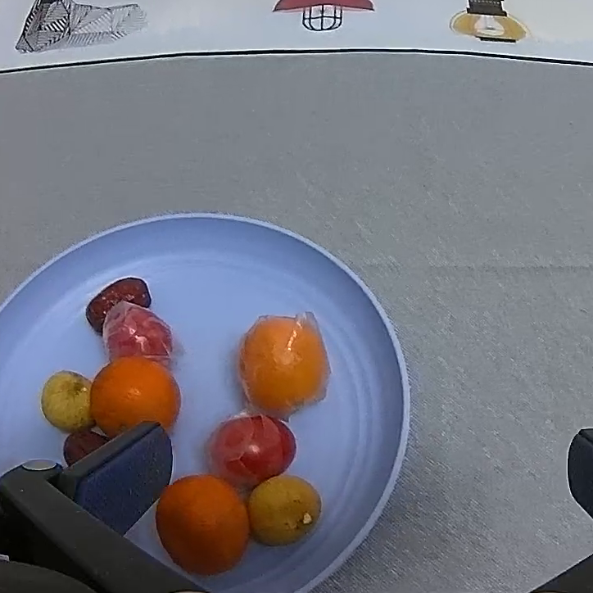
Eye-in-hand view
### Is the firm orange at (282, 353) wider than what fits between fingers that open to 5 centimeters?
no

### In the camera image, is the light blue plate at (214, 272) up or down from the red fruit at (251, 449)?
up

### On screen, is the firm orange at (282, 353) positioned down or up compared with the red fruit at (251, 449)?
up

